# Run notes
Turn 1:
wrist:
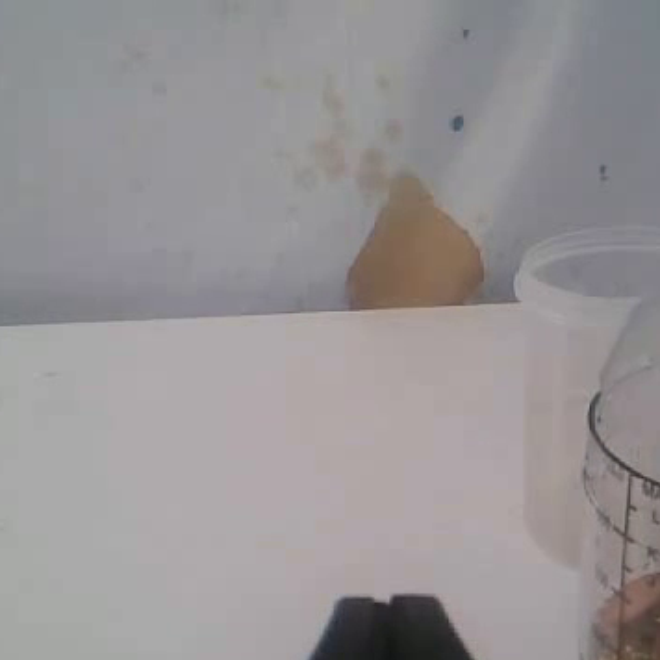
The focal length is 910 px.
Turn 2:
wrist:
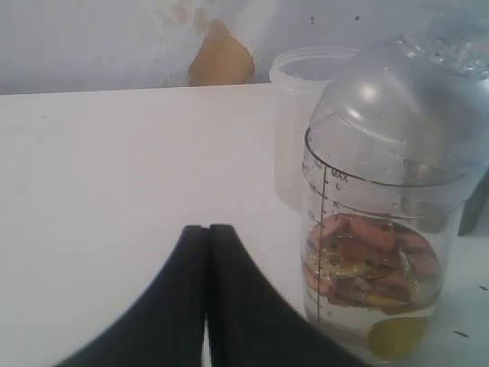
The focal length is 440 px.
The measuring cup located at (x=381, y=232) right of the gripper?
Yes

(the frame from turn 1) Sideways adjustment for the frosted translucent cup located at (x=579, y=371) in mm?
Right: 84mm

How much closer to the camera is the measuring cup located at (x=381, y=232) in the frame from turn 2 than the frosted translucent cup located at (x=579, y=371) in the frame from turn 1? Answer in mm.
138mm

